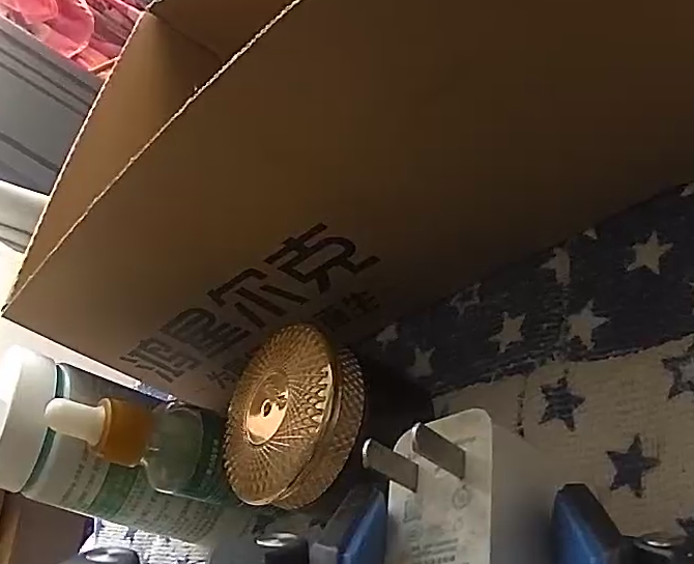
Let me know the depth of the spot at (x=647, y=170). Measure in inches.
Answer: 8.3 inches
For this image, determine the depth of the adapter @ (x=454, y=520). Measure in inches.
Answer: 5.2 inches
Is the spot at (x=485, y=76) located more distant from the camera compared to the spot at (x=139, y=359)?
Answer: no
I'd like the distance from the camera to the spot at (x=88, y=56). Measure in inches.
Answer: 89.1 inches
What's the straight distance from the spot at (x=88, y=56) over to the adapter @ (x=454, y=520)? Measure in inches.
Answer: 94.8 inches
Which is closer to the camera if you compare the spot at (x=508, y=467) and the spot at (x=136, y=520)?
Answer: the spot at (x=508, y=467)
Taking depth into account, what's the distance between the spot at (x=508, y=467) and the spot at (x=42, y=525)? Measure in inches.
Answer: 53.3 inches
